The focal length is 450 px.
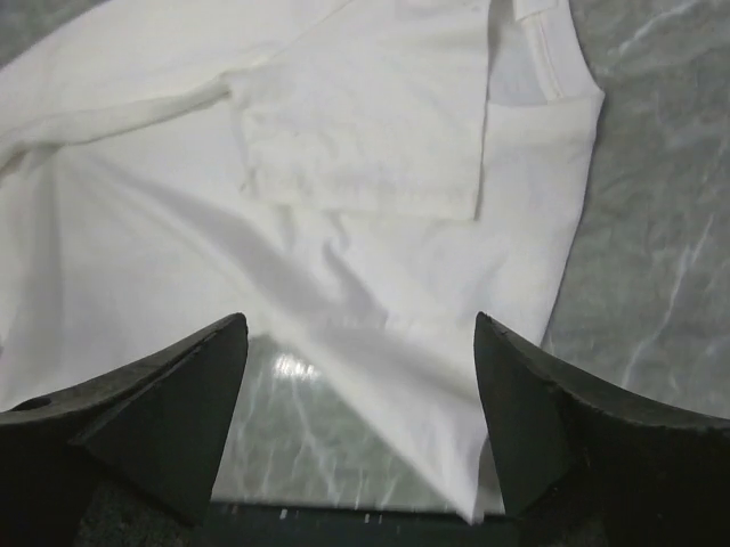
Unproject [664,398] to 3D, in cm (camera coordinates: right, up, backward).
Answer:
(18.6, -8.2, -28.5)

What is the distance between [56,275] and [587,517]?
513mm

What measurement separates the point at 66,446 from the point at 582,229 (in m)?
0.293

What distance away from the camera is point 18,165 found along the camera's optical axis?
446mm

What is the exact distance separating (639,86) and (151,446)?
31.3cm

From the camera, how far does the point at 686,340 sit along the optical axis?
0.278 m

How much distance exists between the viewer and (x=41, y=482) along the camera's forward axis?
0.059 metres

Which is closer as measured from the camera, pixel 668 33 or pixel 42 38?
pixel 668 33

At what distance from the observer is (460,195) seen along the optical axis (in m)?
0.312

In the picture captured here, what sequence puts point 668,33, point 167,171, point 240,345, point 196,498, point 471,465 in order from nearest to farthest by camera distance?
1. point 196,498
2. point 240,345
3. point 668,33
4. point 471,465
5. point 167,171

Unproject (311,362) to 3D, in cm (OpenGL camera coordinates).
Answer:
(-5.0, -7.4, -35.9)

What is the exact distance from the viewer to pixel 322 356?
1.163ft

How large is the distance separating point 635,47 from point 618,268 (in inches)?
5.34

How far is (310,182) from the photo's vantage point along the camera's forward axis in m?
0.345

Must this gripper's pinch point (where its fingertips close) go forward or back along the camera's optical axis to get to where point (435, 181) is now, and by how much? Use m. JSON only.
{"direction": "forward", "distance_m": 0.167}

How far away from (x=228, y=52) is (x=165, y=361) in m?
0.330

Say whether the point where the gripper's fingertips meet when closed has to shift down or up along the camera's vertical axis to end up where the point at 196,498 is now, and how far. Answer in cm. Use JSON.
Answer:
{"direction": "down", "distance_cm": 3.7}

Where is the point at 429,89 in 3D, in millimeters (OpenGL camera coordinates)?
(38, 126, -311)

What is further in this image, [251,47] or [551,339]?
[251,47]

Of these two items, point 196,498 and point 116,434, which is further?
point 196,498

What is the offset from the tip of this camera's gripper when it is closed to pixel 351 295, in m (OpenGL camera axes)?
(-0.012, 0.000, -0.195)

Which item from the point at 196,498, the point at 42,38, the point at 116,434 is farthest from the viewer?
the point at 42,38

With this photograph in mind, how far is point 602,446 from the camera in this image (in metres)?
0.064

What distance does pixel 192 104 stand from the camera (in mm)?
372

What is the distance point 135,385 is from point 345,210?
262mm

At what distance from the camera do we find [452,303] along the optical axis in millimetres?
322

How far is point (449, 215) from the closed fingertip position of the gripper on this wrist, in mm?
185
